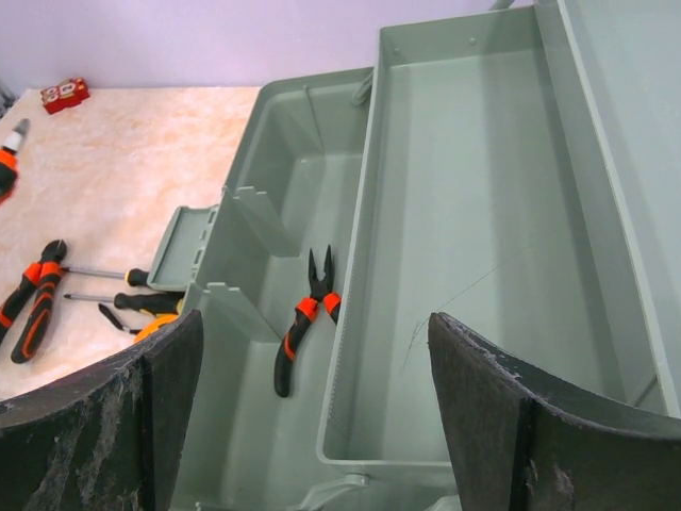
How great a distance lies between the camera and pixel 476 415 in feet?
0.341

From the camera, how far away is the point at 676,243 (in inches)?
8.11

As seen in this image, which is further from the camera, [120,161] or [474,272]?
[120,161]

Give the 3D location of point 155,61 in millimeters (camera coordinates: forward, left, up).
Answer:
(695, 283, 298)

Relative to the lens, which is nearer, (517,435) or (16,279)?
(517,435)

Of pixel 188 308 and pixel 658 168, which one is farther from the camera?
pixel 188 308

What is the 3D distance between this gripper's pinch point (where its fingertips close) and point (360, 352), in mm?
121

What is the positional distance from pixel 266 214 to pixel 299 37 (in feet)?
1.048

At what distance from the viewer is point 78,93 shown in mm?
724

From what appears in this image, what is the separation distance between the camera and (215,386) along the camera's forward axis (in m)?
0.376

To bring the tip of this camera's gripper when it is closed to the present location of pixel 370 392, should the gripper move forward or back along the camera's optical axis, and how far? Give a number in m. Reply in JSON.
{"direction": "forward", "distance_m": 0.107}

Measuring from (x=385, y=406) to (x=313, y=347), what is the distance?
17.8 cm

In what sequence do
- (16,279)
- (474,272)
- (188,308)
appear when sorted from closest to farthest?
(474,272) → (188,308) → (16,279)

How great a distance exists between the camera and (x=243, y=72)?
0.686 meters

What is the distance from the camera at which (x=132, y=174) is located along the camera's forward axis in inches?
24.15

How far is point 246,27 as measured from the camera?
0.625m

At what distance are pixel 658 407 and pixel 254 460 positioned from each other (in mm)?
313

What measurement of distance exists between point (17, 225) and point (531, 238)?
24.12 inches

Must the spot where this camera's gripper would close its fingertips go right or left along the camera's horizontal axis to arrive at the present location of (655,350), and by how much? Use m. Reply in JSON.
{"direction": "right", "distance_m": 0.106}

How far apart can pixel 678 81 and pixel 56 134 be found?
76.1 centimetres

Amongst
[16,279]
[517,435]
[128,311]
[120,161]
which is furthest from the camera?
[120,161]

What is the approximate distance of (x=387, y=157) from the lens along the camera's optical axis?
14.54 inches

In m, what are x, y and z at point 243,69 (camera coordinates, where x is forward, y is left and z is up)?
(0.681, 0.145, 0.276)

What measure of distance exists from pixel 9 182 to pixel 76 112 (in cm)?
49.6

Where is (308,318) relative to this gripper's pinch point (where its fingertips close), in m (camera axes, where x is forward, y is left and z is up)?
(0.280, 0.022, -0.038)

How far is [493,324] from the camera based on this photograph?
0.895 feet

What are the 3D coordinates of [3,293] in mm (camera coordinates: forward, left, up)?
(518, 392, -44)
